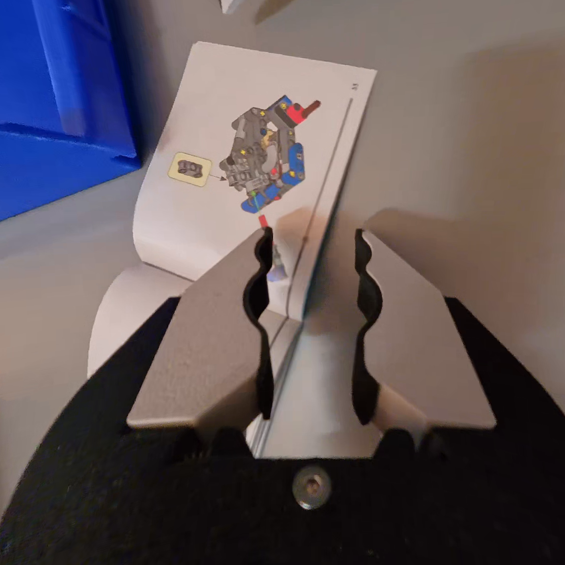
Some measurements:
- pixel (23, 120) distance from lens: 22 centimeters
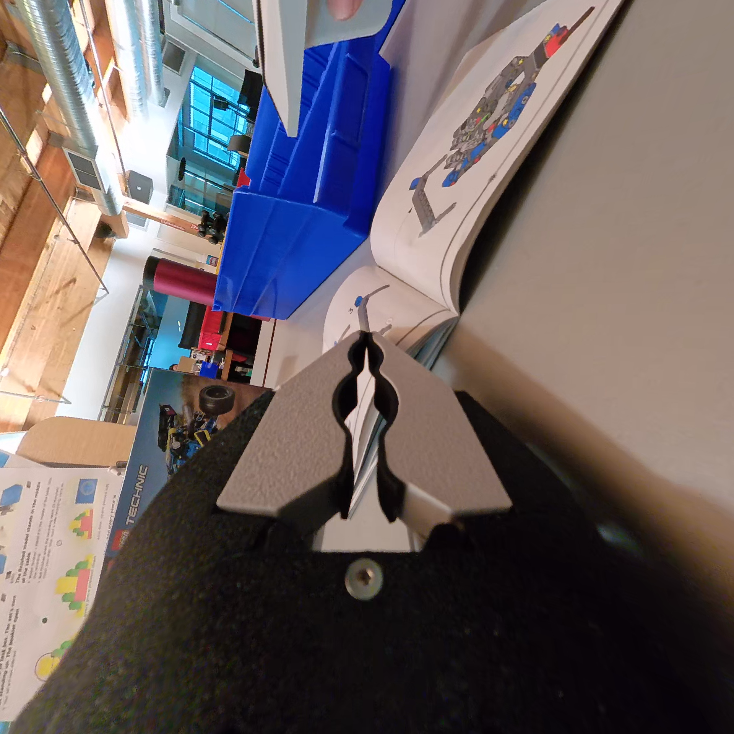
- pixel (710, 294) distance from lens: 7 centimeters
